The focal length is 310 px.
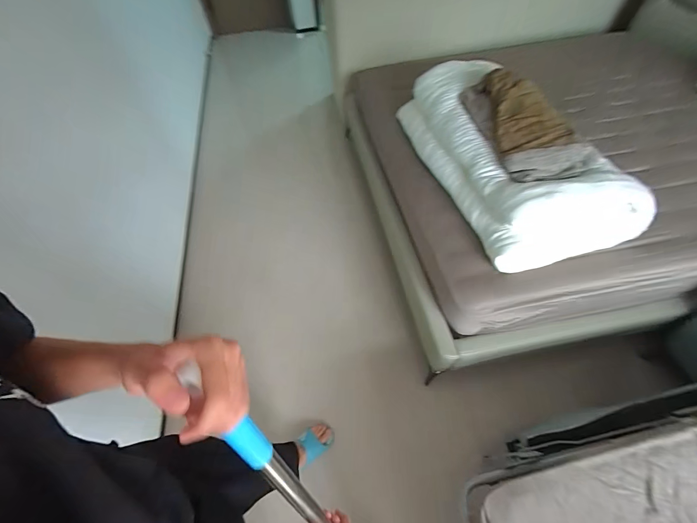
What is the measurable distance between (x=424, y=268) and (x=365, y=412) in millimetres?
892

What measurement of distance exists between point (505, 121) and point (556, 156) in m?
0.24

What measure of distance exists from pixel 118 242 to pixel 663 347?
2.62 metres

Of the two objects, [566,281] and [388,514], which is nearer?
[566,281]

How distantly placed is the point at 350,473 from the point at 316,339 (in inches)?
26.92

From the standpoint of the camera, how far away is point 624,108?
1.57m

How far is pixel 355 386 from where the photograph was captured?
170.2 cm

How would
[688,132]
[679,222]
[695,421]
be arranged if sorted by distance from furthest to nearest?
[688,132] > [679,222] > [695,421]

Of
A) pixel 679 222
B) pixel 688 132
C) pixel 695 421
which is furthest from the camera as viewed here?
pixel 688 132

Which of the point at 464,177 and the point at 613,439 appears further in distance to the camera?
the point at 464,177

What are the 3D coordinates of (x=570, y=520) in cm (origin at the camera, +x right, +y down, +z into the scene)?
(50.8, 59.1, 70.3)

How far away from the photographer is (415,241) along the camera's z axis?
1.42m

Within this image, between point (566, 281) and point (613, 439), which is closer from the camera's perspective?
point (613, 439)

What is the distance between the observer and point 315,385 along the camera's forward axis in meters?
1.72

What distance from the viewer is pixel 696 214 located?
1176mm

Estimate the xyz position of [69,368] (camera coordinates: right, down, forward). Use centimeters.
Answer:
(-27.6, 10.6, 30.4)

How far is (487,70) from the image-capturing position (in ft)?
4.35

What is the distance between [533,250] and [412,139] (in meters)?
0.79

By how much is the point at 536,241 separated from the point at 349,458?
137.2 cm

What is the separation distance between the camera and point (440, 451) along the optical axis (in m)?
1.53

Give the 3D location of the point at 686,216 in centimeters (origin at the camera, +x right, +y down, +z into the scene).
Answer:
(129.2, -17.2, 117.5)

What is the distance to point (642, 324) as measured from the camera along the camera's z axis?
1165mm

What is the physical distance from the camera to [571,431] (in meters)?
0.93
